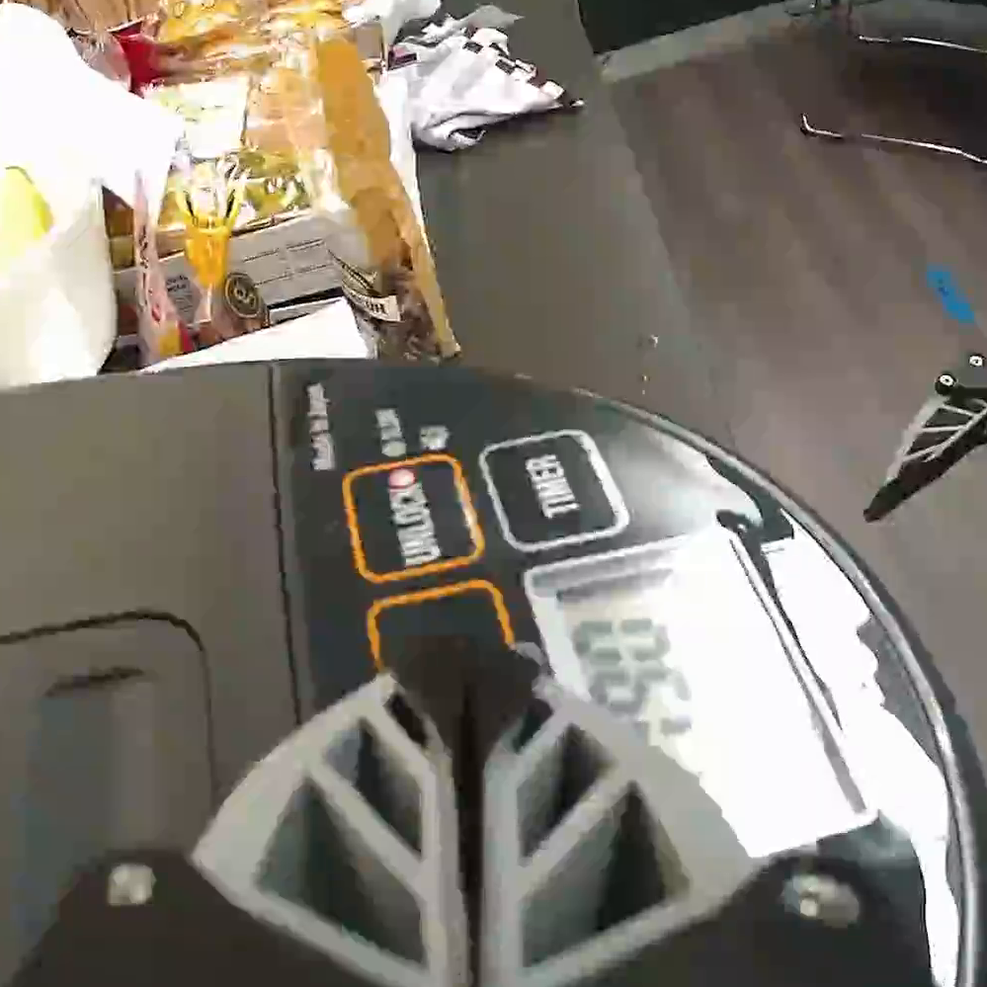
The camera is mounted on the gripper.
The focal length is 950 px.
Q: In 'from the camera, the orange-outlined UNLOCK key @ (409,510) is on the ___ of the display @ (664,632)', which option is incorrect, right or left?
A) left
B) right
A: B
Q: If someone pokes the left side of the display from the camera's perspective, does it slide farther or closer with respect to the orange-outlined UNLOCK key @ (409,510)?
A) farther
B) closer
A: A
